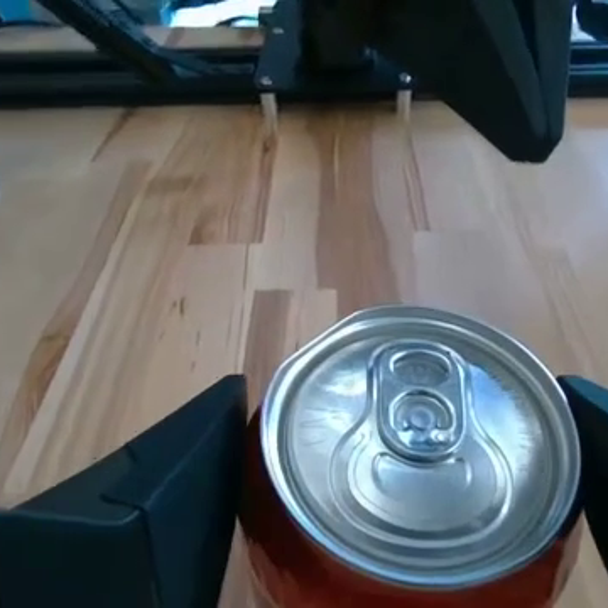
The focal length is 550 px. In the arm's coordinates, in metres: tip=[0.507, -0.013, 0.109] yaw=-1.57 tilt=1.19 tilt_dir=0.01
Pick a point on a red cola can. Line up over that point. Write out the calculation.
Red cola can: pixel (404, 456)
Where the gripper would land: (416, 398)
Gap right in the image ≈ -0.004 m
Gap up in the image ≈ -0.019 m
Image right, in the arm's axes = (cos(yaw), sin(yaw)) = (cos(-1.57), sin(-1.57)) = (0.001, -1.000)
Image up, in the arm's axes = (-sin(yaw), cos(yaw)) = (1.000, 0.001)
Move = gap right × image right + gap up × image up = -0.004 × (0.001, -1.000) + (-0.019) × (1.000, 0.001) = (-0.019, 0.004) m
Target = tip + move = (0.507, -0.013) + (-0.019, 0.004) = (0.488, -0.009) m
Length of the move = √((-0.019)² + 0.004²) = 0.019 m
Lined up before moving (within 0.02 m)? 0.019 < 0.02, so yes
